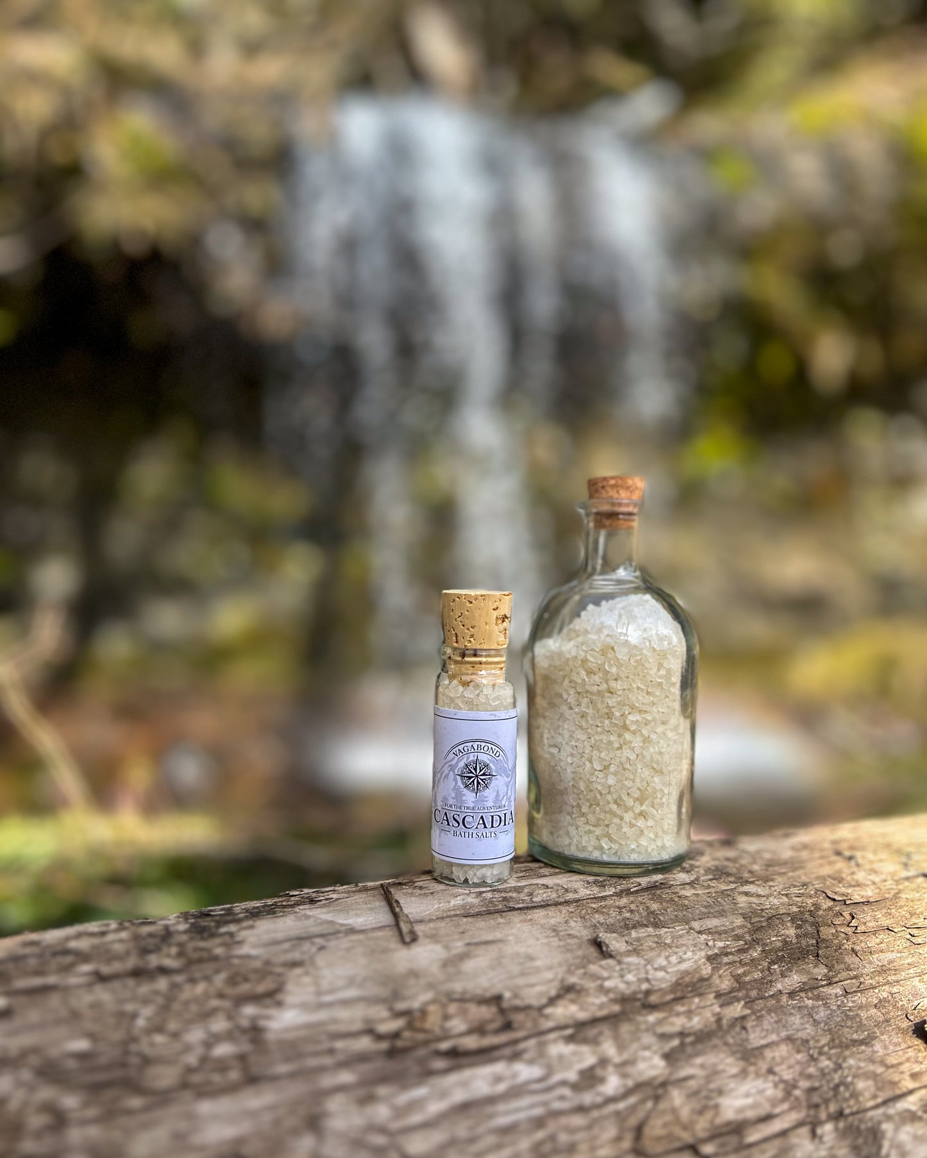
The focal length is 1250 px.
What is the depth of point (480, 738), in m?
0.442
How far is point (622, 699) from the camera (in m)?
0.462
